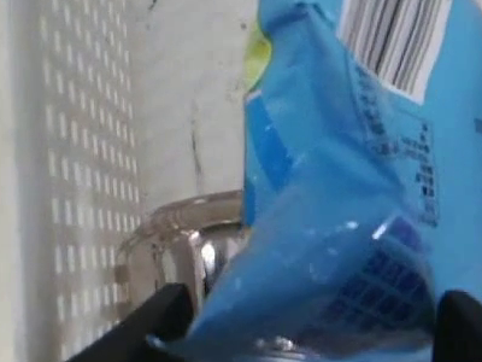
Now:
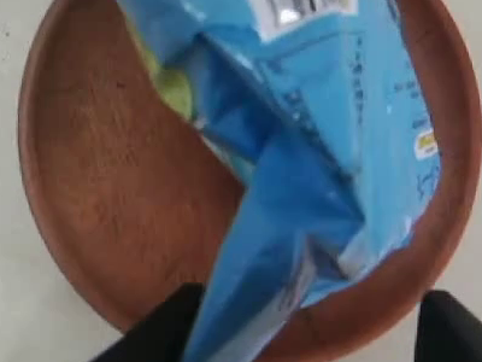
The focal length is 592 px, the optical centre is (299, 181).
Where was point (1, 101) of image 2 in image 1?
out of view
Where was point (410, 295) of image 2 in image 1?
out of view
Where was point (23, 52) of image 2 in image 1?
out of view
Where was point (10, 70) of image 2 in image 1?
out of view
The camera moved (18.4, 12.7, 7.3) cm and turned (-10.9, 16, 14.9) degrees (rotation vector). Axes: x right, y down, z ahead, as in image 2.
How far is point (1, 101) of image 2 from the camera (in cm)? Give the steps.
Same point in image 1: out of view, so can't triangulate
Depth ≈ 17.9 cm
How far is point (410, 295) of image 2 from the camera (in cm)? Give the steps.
Same point in image 1: out of view, so can't triangulate
Depth ≈ 21.0 cm
